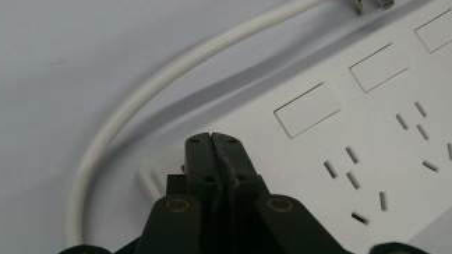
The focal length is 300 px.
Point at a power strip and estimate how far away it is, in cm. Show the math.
Position in the image: (360, 137)
Endpoints: (338, 54), (430, 223)
Span in the image = √((430 − 338)² + (223 − 54)²) = 192 px
Real span ≈ 8.4 cm
Distance = focal length × real span / span in the image = 300 × 8.4 / 192 = 13.1 cm
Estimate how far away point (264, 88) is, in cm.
15.7
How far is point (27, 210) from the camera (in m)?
0.13
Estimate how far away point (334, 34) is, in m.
0.17
